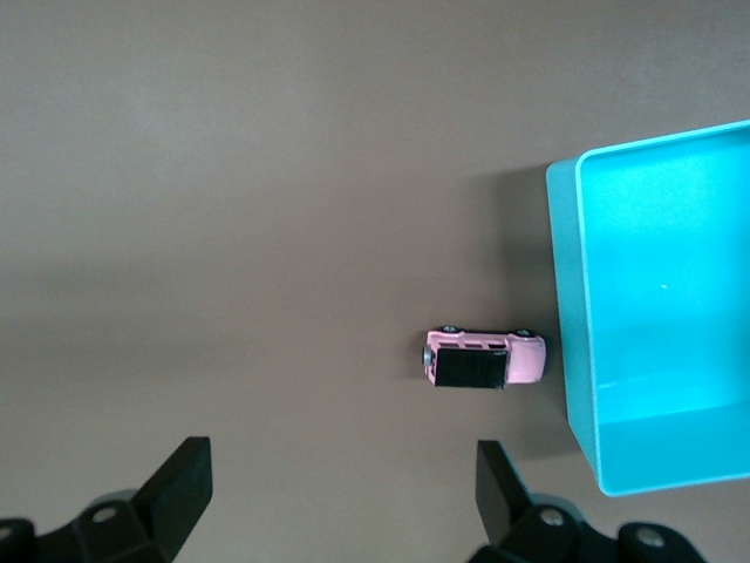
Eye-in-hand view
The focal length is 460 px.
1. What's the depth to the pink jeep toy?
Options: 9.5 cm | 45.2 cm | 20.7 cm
45.2 cm
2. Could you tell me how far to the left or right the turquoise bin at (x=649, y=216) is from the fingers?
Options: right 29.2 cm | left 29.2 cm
right 29.2 cm
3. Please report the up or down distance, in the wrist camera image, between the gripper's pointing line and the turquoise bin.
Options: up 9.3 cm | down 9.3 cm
up 9.3 cm
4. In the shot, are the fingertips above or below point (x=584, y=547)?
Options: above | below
above
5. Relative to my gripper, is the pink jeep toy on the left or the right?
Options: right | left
right
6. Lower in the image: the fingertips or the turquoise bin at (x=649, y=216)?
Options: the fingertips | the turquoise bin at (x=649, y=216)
the fingertips
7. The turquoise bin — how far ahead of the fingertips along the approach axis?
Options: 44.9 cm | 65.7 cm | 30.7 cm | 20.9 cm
30.7 cm
